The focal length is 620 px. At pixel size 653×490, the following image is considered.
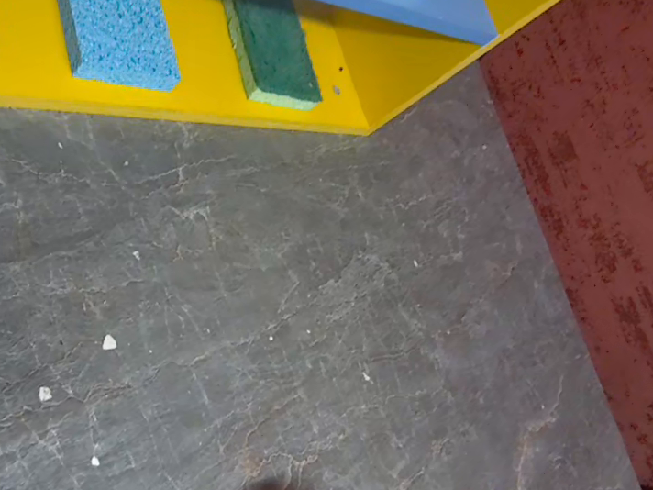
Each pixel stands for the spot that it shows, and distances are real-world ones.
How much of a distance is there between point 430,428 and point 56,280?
0.325 meters

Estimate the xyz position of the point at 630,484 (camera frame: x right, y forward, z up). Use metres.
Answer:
(0.313, 0.724, -0.239)

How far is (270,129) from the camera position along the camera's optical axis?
517 mm

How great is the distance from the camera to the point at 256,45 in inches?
19.47

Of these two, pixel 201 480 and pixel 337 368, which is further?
pixel 337 368

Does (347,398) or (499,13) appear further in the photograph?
(499,13)

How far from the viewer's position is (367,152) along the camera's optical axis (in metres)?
0.606

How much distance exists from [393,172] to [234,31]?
0.209m

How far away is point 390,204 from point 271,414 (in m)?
0.253

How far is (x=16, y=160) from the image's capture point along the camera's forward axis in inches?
13.44

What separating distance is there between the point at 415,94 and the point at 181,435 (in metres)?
0.349

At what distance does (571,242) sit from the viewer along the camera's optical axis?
0.850 m

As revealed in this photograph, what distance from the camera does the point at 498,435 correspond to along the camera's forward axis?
0.587 metres

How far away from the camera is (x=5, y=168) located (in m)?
0.335

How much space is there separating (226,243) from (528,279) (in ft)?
1.369

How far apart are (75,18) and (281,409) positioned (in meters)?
0.274

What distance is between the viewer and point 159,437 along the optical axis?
13.60 inches

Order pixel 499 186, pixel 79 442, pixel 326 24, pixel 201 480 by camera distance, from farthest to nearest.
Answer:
pixel 499 186
pixel 326 24
pixel 201 480
pixel 79 442

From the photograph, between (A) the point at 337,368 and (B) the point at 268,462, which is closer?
(B) the point at 268,462

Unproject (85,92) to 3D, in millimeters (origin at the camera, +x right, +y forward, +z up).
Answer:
(-156, 380, 92)

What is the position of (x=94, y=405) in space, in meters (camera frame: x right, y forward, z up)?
(-0.129, 0.324, -0.083)

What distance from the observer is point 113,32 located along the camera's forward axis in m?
0.395

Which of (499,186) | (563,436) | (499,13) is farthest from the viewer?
(499,186)
